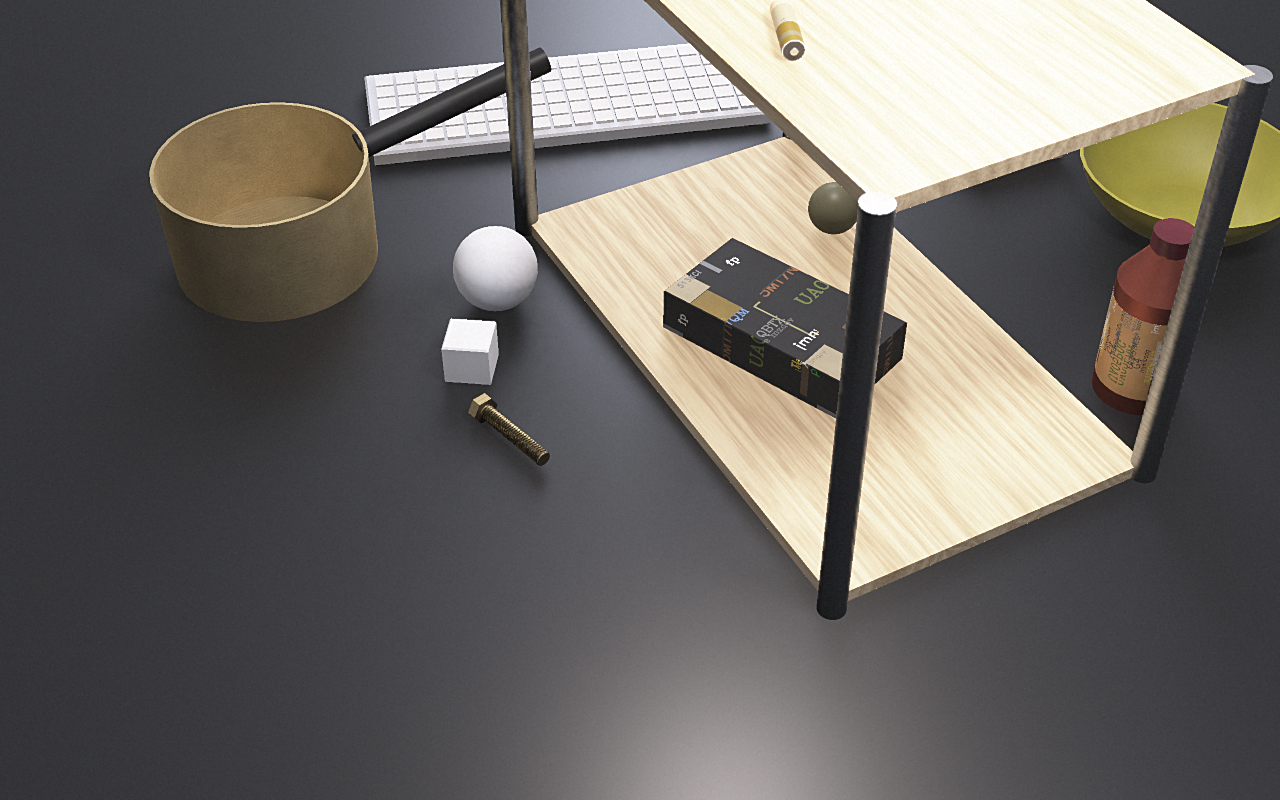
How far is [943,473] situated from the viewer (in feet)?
3.909

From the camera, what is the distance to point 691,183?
4.749 feet

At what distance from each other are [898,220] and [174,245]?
59.3 centimetres

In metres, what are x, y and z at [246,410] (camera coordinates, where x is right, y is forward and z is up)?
(-0.293, 1.257, -0.008)

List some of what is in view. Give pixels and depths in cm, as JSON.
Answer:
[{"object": "bottle", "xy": [1140, 317], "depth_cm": 119.3}, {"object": "bolt", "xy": [507, 428], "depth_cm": 122.2}]

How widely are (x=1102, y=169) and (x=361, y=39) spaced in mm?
713

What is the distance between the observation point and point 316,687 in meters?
1.070

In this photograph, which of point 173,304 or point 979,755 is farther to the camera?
point 173,304

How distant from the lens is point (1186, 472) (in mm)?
1206

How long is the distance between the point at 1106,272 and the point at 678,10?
0.509 metres

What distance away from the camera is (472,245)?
1.301 m

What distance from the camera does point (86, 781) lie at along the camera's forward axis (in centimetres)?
101.9

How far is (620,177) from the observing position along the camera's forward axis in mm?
1473

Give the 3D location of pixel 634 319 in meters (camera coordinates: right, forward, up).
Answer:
(-0.004, 1.316, 0.063)

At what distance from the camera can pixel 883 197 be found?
89.3 centimetres

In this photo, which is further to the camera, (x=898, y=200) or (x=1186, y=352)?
(x=1186, y=352)

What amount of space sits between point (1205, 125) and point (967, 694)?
64.4cm

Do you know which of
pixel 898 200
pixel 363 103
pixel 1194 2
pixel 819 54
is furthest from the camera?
pixel 1194 2
